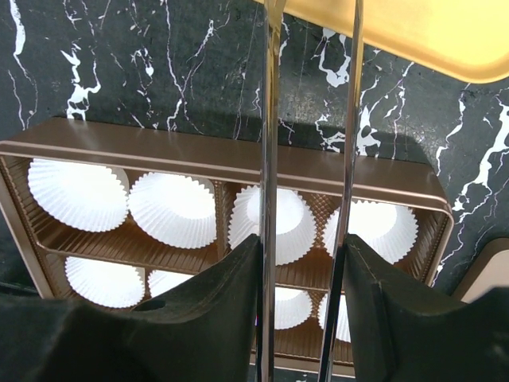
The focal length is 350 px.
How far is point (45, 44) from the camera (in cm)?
24.4
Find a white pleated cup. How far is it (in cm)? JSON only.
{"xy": [79, 190], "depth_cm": 26.8}
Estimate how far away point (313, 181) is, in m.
0.23
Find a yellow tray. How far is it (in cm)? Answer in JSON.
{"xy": [473, 39], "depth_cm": 21.7}
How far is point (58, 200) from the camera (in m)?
0.27
